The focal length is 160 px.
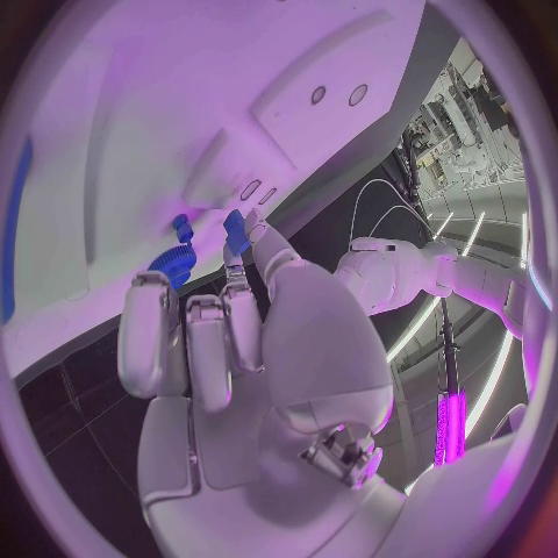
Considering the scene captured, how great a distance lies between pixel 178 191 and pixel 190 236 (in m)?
0.036

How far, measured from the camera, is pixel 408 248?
22.3 cm

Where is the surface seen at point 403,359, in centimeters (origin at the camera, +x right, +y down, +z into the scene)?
(242.4, 120.7, 218.6)

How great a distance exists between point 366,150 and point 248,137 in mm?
303

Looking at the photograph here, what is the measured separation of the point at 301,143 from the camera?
12.5 cm

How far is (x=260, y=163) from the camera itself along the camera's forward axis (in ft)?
0.395

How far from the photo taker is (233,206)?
0.146 meters

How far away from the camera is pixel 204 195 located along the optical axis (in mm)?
106

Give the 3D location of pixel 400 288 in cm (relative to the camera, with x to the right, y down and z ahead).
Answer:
(21.9, 1.4, 22.0)

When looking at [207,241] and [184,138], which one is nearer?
[184,138]

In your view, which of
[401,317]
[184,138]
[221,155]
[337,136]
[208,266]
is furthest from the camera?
[401,317]

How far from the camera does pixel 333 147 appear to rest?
166 millimetres

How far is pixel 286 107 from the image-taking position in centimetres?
7.9

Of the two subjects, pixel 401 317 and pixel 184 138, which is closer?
pixel 184 138

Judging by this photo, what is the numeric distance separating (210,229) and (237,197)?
54 mm

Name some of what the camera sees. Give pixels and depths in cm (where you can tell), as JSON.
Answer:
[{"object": "task board", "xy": [176, 105]}, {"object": "blue gear", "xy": [176, 265], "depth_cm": 15.1}]

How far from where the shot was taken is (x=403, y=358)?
86.32 inches

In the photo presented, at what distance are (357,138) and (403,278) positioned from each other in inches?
7.81
